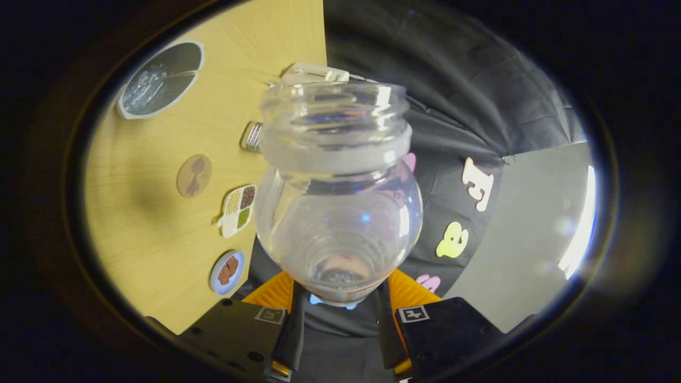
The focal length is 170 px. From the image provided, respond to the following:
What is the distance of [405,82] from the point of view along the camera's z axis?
70.3 cm

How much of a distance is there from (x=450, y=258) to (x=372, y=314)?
56.4 centimetres

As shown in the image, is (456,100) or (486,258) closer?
(456,100)

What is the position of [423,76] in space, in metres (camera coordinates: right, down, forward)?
(0.415, -0.732, 0.626)

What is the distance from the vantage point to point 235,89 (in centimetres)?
21.5

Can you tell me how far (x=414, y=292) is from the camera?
8.4 cm

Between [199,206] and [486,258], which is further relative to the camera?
[486,258]

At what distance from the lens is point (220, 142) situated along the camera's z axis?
261 mm

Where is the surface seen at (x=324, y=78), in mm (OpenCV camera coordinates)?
(-49, -334, 327)

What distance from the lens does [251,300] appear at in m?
0.072

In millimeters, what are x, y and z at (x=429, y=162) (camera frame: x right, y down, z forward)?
(439, -212, 814)

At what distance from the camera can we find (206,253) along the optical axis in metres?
0.300

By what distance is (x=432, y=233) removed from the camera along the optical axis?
793mm

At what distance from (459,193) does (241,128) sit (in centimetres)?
100.5

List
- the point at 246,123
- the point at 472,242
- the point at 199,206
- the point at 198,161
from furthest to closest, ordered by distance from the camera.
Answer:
the point at 472,242
the point at 246,123
the point at 199,206
the point at 198,161

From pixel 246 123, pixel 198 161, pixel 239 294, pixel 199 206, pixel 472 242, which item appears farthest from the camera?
pixel 472 242

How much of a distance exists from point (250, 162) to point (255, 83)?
0.237 meters

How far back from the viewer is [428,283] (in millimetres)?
782

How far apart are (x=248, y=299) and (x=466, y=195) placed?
1056 mm

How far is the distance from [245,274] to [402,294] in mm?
757

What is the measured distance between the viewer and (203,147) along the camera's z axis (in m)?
0.220

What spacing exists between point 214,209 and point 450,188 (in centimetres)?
99.4
